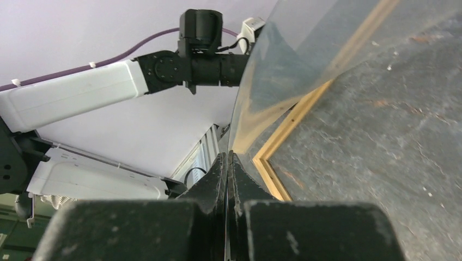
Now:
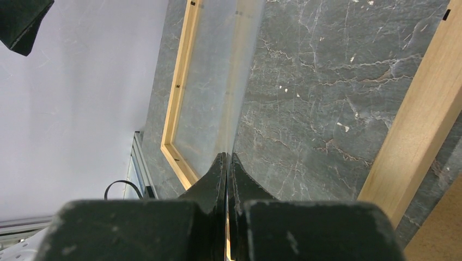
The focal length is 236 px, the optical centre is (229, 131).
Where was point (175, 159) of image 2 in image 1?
[270, 177]
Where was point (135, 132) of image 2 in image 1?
[214, 125]
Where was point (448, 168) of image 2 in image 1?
out of view
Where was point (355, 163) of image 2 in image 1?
out of view
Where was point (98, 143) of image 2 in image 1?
[182, 121]
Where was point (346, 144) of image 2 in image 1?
out of view
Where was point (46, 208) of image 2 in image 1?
[116, 154]
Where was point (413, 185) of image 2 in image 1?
out of view
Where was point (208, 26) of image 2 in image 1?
[353, 93]
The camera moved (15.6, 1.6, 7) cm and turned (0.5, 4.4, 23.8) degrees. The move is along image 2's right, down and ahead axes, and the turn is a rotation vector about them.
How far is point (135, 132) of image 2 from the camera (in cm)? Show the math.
Match in image 1: (214, 125)
Lens distortion: small
Corrected for the turn = (214, 125) rotated by (-0.5, -4.4, -23.8) degrees = (195, 137)
Parallax in x = 195 - 135 = 60 px
Pixels from centre = 195 - 229 = -34 px
Depth = (focal length × move right - pixels from centre × move ahead) / parallax = (236 × 15.6 - (-34) × 7) / 60 = (3681.6 - (-238)) / 60 = 3919.6 / 60 = 65.3 cm
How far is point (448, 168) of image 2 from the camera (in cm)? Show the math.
Match in image 1: out of view, so can't triangulate
Estimated depth ≈ 10.4 cm
